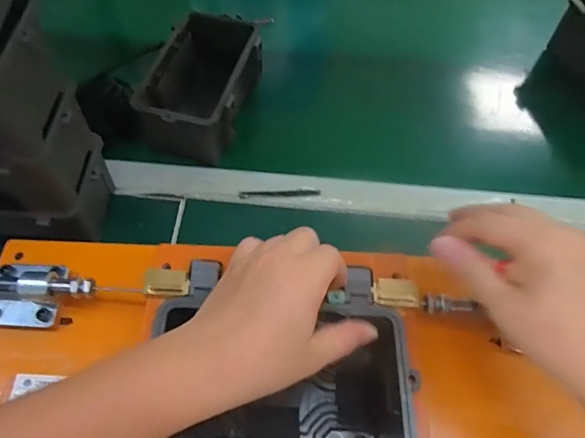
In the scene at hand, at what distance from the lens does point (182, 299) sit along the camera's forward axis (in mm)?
334

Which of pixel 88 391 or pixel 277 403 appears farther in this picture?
pixel 277 403

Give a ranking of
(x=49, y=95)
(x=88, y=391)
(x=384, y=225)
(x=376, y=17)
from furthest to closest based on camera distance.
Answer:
1. (x=376, y=17)
2. (x=384, y=225)
3. (x=49, y=95)
4. (x=88, y=391)

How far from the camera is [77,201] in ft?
1.324

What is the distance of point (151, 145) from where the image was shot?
567 millimetres

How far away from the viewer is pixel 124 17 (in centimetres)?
83.4

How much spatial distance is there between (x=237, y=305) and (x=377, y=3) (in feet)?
2.240

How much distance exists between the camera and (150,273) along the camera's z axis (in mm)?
345

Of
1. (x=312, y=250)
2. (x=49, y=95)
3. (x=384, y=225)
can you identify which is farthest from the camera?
(x=384, y=225)

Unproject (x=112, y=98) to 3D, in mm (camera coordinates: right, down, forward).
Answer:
(-214, -144, 538)

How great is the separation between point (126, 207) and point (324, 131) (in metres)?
0.522

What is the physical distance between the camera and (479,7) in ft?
2.396

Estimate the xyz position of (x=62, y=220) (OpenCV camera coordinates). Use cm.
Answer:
(-20.7, 0.2, 40.5)

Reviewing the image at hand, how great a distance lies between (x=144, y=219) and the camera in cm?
52.2

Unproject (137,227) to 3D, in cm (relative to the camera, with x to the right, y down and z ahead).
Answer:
(-17.7, 1.0, 52.1)

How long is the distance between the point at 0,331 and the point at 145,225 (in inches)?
8.24

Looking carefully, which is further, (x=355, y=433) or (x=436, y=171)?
(x=436, y=171)

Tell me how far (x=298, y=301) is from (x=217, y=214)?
25.7cm

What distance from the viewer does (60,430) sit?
233 millimetres

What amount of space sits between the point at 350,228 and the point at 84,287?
11.14 inches

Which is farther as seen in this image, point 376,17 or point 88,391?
point 376,17

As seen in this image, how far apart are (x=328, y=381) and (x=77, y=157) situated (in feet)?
0.953

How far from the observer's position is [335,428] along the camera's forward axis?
1.200 ft
